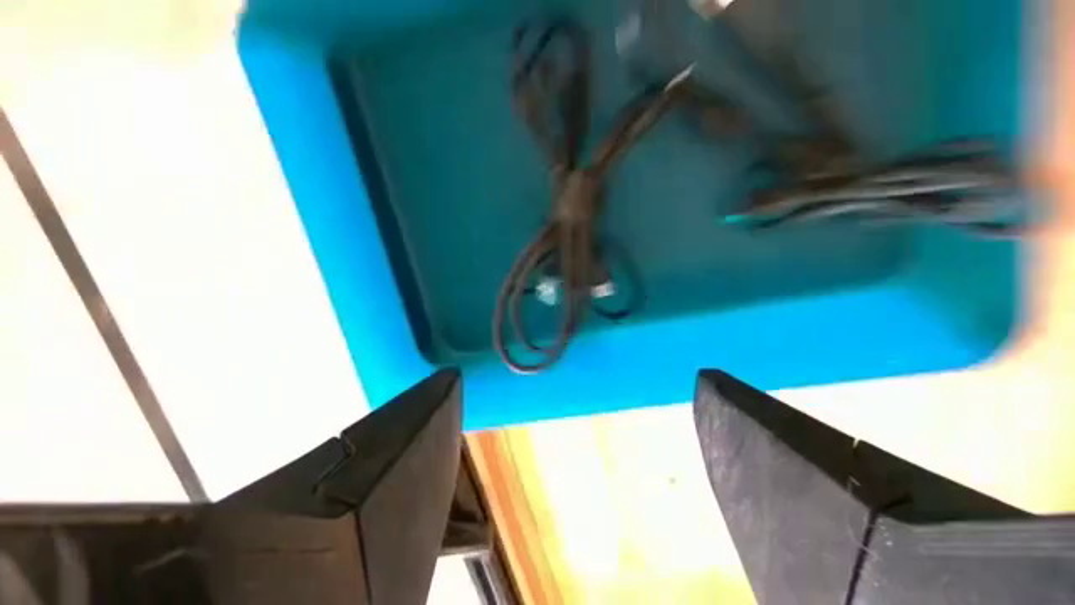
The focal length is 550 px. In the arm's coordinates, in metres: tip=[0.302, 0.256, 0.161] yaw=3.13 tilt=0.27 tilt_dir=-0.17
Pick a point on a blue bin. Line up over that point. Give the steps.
Blue bin: pixel (818, 303)
Where the gripper would land: (652, 248)
Offset right in the image ≈ 0.074 m
Offset up in the image ≈ -0.019 m
Image right, in the arm's axes = (cos(yaw), sin(yaw)) = (cos(3.13), sin(3.13)) = (-1.000, 0.012)
Image up, in the arm's axes = (-sin(yaw), cos(yaw)) = (-0.012, -1.000)
Move = offset right × image right + offset up × image up = 0.074 × (-1.000, 0.012) + (-0.019) × (-0.012, -1.000) = (-0.074, 0.020) m
Target = tip + move = (0.302, 0.256) + (-0.074, 0.020) = (0.228, 0.276) m
Distance to move = √((-0.074)² + 0.020²) = 0.077 m
Lined up before moving (within 0.02 m)? 0.077 ≥ 0.02, so no
